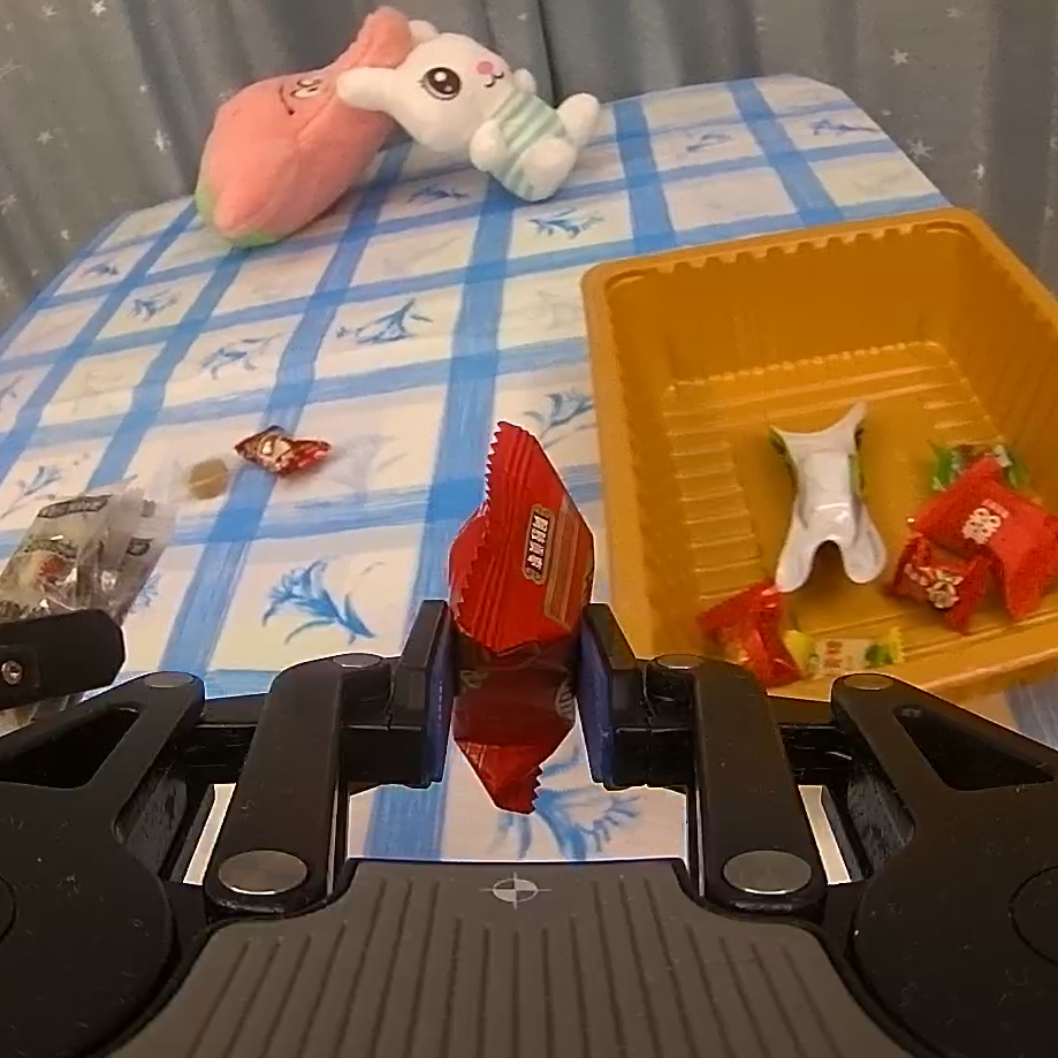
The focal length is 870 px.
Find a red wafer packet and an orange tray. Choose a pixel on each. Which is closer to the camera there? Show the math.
Red wafer packet: at (525, 543), depth ≈ 13.1 cm
Orange tray: at (915, 314), depth ≈ 42.5 cm
Depths: 13.1 < 42.5
Closer: red wafer packet
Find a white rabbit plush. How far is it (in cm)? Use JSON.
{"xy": [455, 97], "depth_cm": 61.2}
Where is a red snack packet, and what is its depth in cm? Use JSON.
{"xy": [979, 512], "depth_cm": 30.4}
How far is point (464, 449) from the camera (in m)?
0.45
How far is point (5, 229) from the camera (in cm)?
99.3
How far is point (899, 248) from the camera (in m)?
0.41
